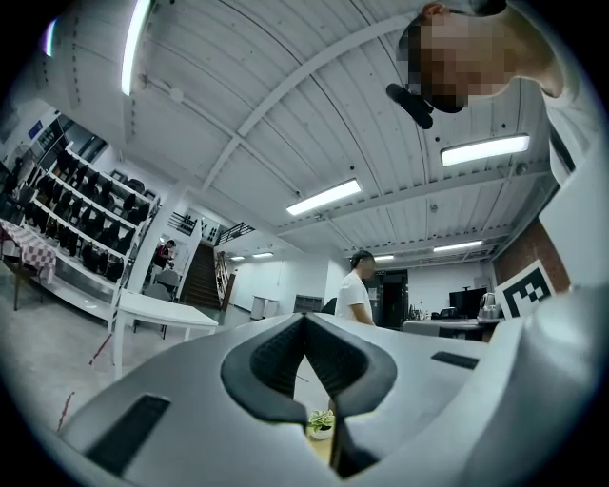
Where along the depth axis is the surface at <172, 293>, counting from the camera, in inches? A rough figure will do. Somewhere near 87 in.
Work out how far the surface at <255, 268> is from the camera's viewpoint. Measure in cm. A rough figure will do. I'd estimate 583 cm.
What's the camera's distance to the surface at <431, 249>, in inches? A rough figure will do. About 142 in.
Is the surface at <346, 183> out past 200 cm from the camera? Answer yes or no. no
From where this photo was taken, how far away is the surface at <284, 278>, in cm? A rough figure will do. Estimated at 479 cm.
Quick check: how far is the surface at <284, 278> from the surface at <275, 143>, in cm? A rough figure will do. Around 401 cm, point to point.
